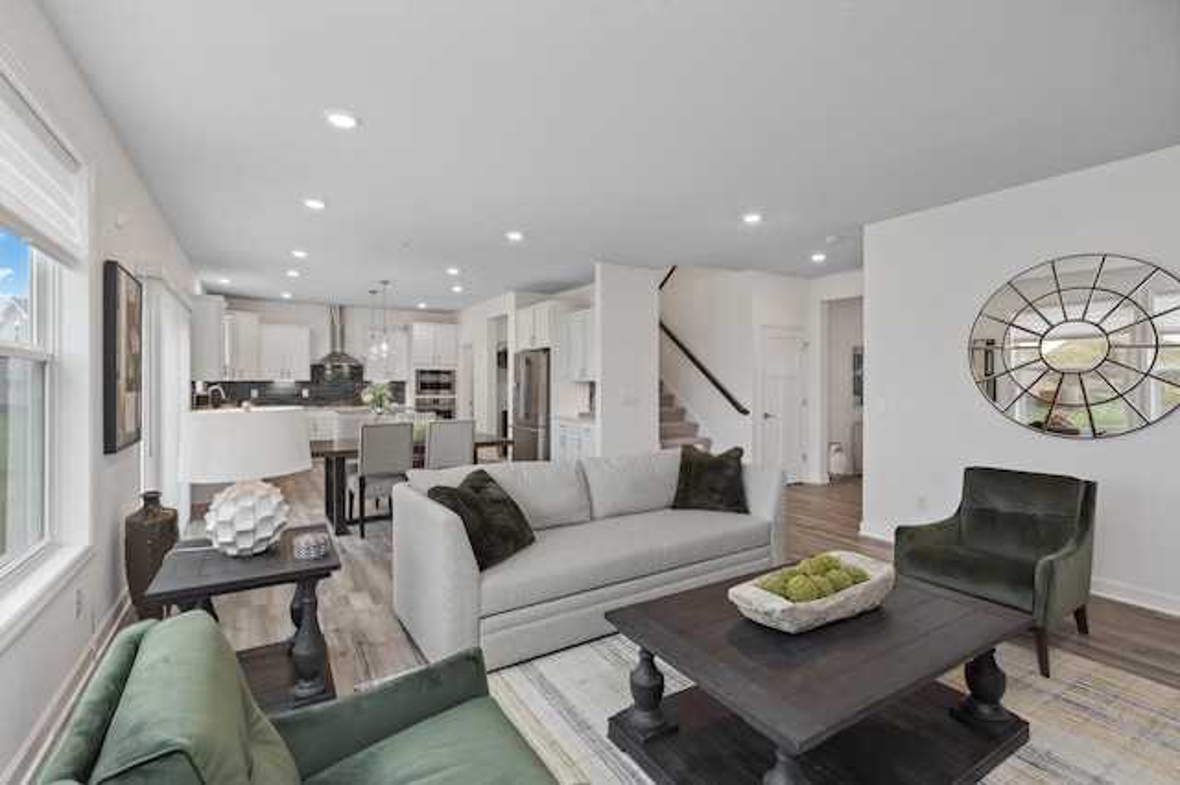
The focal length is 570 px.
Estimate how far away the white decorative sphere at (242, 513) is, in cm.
216.0
